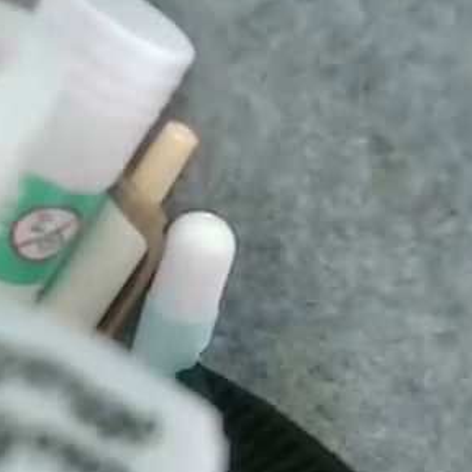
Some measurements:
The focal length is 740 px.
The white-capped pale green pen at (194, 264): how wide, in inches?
approximately 0.4 inches
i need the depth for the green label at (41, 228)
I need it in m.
approximately 0.098 metres
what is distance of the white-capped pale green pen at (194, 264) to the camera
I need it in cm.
approximately 10.7 centimetres
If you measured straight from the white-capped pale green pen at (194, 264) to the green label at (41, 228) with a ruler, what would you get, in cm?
approximately 2.3 centimetres
